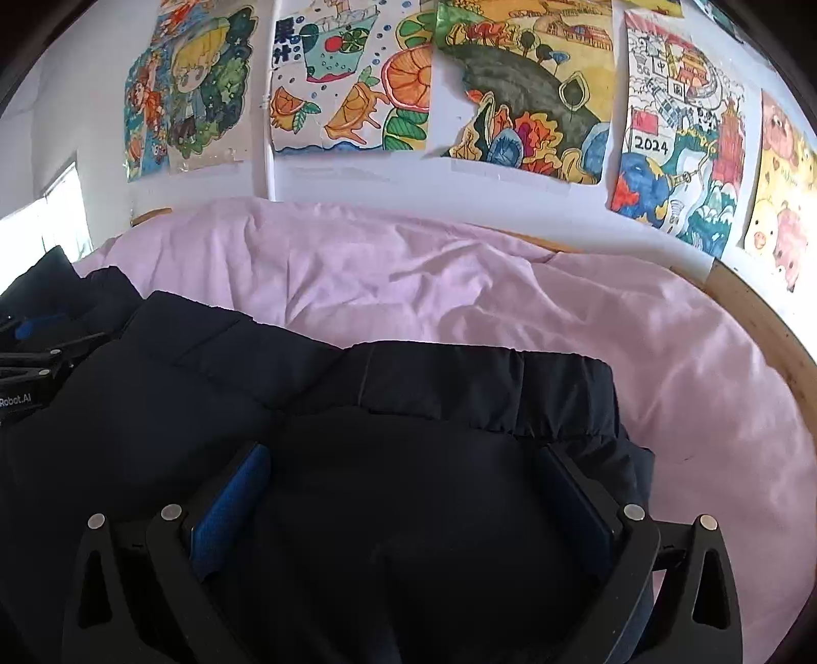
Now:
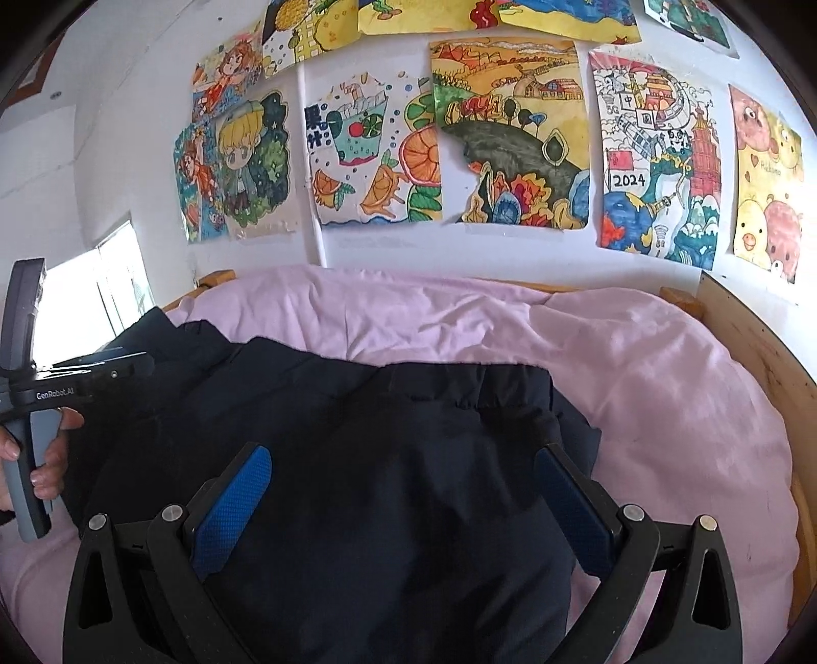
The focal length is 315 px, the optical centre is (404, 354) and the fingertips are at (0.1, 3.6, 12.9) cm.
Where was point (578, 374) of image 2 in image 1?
[611, 358]
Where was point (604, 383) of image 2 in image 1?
[647, 375]
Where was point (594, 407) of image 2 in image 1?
[639, 408]
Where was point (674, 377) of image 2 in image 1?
[724, 376]
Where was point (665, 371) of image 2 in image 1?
[714, 367]
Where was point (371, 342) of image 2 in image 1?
[322, 294]
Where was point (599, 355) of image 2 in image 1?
[635, 337]
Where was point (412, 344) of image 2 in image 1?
[379, 298]
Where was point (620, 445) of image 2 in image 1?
[673, 465]
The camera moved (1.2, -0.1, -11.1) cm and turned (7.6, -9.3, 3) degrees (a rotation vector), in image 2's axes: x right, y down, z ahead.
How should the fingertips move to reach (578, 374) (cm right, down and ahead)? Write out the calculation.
Match in image 1: (611, 358)
Lens distortion: too large to triangulate
Depth ≈ 28.2 cm
Right of the camera ≈ 17.5 cm
Down from the camera ≈ 2.0 cm
From the fingertips = (right, down, depth) - fingertips = (17.5, 2.0, 28.2) - (0.1, 3.6, 12.9) = (17.4, -1.6, 15.3) cm
Between the fingers? no
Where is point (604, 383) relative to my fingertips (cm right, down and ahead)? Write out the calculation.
Match in image 1: (647, 375)
Lens distortion: too large to triangulate
Depth ≈ 25.4 cm
Right of the camera ≈ 19.0 cm
Down from the camera ≈ 2.7 cm
From the fingertips = (right, down, depth) - fingertips = (19.0, 2.7, 25.4) - (0.1, 3.6, 12.9) = (18.9, -0.9, 12.5) cm
Between the fingers? no
